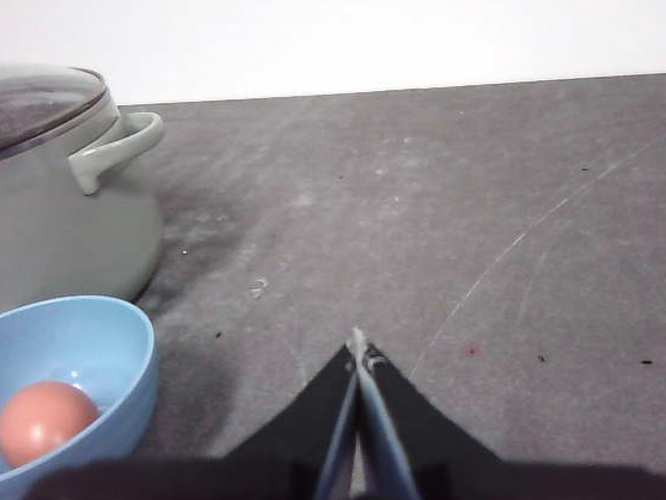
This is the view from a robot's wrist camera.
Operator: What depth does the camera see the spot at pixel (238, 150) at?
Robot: 62.5 centimetres.
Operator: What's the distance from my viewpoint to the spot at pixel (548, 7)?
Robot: 65.4 centimetres.
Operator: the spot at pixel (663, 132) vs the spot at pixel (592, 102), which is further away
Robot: The spot at pixel (592, 102).
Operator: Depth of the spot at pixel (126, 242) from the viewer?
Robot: 35.0 centimetres.
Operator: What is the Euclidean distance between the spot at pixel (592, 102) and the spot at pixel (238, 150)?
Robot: 40.6 centimetres.
